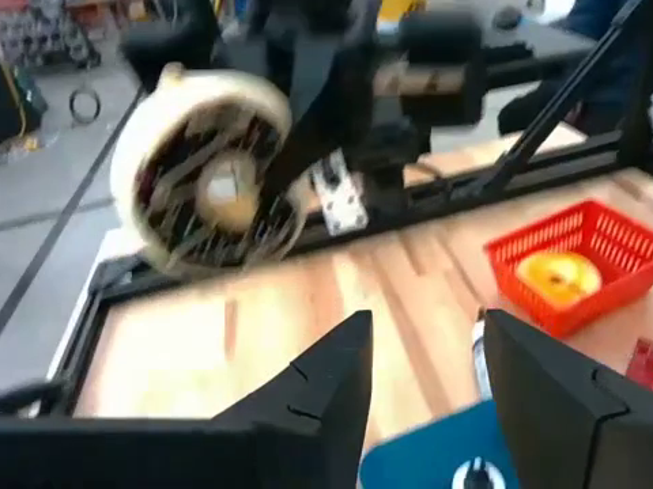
how far in front of the tool tip is the basket at pixel [592, 231], along the approach
A rough figure will do.
Answer:
Something like 37 cm.
Can you see if the basket at pixel [592, 231] is left of the fingertips? Answer yes or no.
Answer:
no
